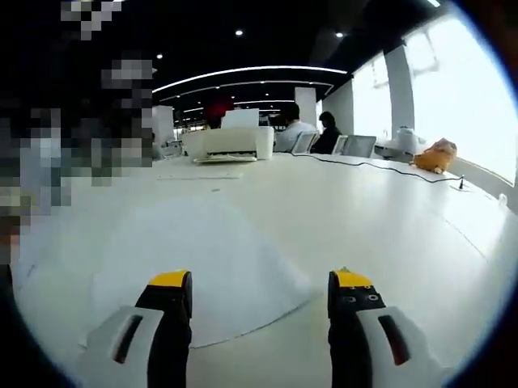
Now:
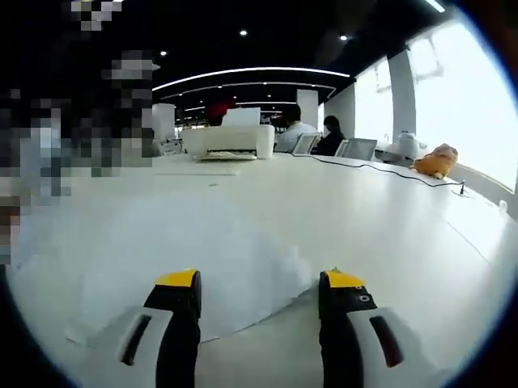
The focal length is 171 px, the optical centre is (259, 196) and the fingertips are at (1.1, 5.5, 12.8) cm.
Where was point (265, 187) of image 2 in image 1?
[266, 189]
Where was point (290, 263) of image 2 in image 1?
[289, 268]
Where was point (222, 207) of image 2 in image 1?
[225, 212]
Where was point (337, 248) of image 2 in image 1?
[336, 250]
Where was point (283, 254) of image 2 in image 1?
[282, 258]
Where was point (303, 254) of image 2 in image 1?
[302, 258]
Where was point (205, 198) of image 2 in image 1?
[206, 202]
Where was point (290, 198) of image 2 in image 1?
[290, 201]
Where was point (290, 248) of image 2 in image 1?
[290, 252]
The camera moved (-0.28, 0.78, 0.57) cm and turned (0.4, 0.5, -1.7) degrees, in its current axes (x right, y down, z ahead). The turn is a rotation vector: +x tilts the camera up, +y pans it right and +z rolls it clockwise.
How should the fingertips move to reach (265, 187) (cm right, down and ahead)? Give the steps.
In image 1: (266, 189)
Lens distortion: small
Without the rotation = (266, 189) rotated by (-0.4, -0.5, 1.7) degrees = (265, 190)
Parallax in y = 190 − 187 = 3 px, too small to triangulate
Depth ≈ 34.4 cm
Right of the camera ≈ 1.3 cm
Down from the camera ≈ -2.0 cm
Offset = (right, down, depth) − fingertips = (1.3, -2.0, 34.4) − (1.1, 5.5, 12.8) = (0.2, -7.5, 21.6) cm
Between the fingers? no
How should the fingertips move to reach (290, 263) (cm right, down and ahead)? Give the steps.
In image 1: (289, 268)
Lens distortion: small
Without the rotation = (289, 268) rotated by (-0.4, -0.5, 1.7) degrees = (285, 270)
Parallax in y = 270 − 263 = 7 px, too small to triangulate
Depth ≈ 13.7 cm
Right of the camera ≈ 2.7 cm
Down from the camera ≈ 5.8 cm
Offset = (right, down, depth) − fingertips = (2.7, 5.8, 13.7) − (1.1, 5.5, 12.8) = (1.6, 0.3, 0.9) cm
Between the fingers? maybe
